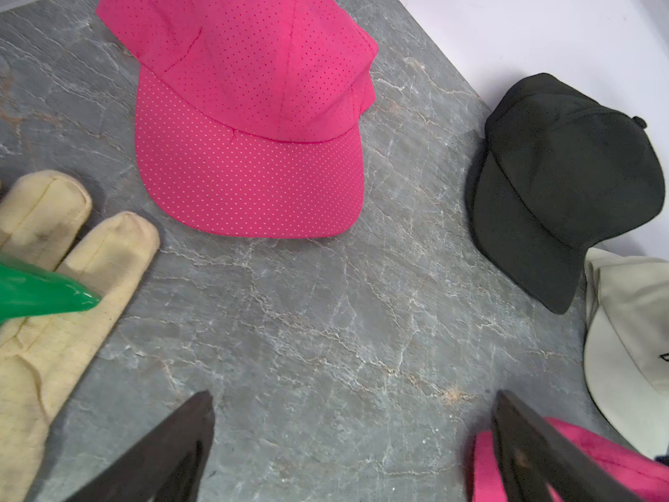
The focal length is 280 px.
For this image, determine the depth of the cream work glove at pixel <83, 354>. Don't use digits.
fifteen centimetres
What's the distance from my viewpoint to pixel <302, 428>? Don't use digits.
nineteen centimetres
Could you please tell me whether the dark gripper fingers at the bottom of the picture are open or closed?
Open
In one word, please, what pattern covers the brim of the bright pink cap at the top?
Dots
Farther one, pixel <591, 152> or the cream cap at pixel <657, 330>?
the cream cap at pixel <657, 330>
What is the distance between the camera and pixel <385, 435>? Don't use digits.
twenty-two centimetres
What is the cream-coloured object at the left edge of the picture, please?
A work glove
